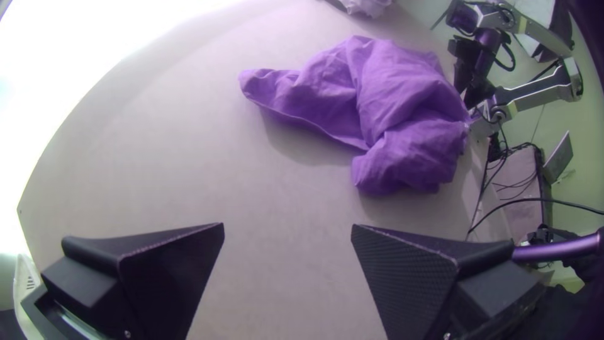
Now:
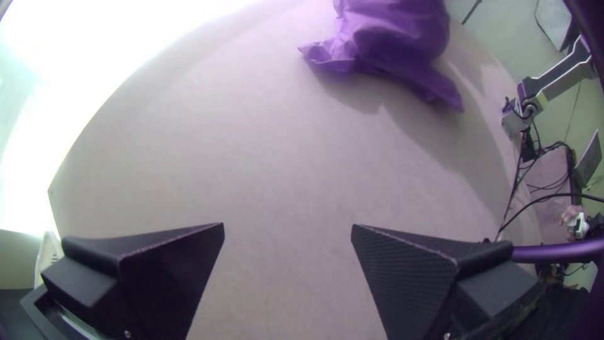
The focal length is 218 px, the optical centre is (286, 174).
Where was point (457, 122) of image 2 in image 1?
hidden
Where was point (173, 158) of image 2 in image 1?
[140, 177]
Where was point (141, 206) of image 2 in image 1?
[111, 228]
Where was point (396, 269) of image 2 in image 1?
on the gripper
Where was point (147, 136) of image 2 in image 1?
[113, 152]
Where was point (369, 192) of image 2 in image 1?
[340, 206]
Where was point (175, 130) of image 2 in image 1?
[141, 146]
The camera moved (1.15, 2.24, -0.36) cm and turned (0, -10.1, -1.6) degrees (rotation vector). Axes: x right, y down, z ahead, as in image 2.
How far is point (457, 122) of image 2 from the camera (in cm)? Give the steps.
In image 1: hidden, so can't triangulate
Estimated depth ≈ 30.9 cm
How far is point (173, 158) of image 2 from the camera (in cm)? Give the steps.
In image 1: (140, 177)
Lens distortion: too large to triangulate
Estimated depth ≈ 29.3 cm
